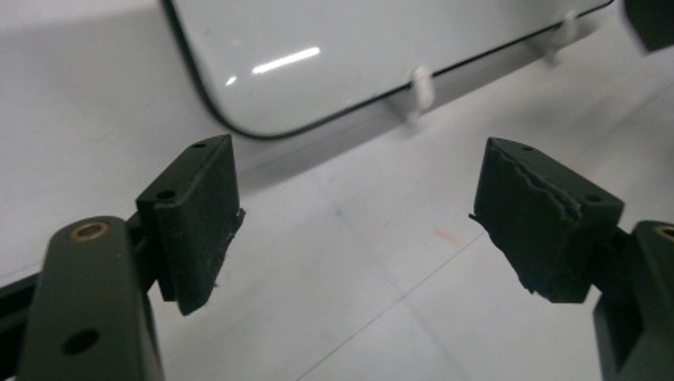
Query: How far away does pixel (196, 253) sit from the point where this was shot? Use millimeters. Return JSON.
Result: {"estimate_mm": 76}
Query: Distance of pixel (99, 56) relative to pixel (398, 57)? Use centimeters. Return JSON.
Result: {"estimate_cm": 16.8}
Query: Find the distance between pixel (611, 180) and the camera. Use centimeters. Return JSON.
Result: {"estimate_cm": 23.1}
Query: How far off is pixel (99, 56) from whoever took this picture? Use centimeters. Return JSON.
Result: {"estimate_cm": 19.4}
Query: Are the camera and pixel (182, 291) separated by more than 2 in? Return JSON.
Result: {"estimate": true}
